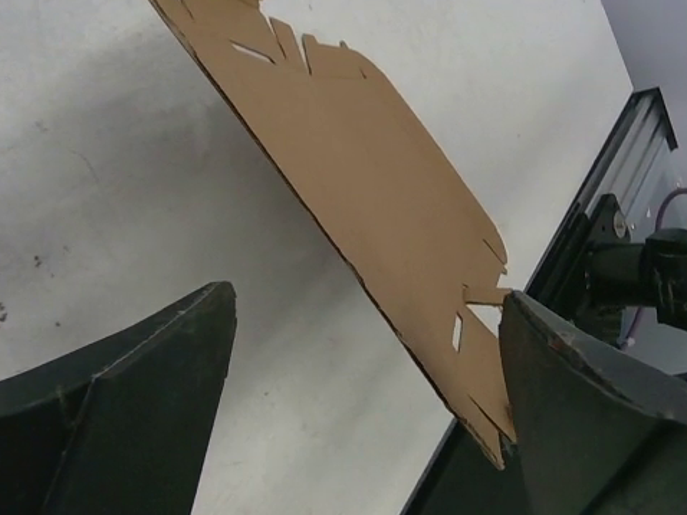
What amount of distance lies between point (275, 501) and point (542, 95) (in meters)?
0.41

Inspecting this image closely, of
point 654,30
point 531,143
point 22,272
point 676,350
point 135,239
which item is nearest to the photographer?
point 22,272

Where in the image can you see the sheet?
(344, 158)

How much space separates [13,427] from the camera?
6.6 cm

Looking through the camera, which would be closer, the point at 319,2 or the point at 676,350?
the point at 319,2

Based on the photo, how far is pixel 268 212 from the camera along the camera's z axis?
1.054ft

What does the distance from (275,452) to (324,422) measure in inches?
1.42

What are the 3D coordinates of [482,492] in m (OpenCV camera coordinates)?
(0.108, 0.182, 0.438)

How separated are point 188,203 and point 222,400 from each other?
0.339 ft

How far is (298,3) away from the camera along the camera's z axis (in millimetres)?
337

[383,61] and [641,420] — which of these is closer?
[641,420]

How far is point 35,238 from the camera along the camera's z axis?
248 millimetres

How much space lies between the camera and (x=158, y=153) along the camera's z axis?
282mm

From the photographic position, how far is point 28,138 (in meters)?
0.25

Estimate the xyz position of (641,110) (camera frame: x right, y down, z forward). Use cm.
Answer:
(37.0, -18.2, 66.6)

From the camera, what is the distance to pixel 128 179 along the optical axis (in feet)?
0.89

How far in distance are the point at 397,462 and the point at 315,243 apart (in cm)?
16.0

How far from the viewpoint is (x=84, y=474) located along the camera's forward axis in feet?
0.27
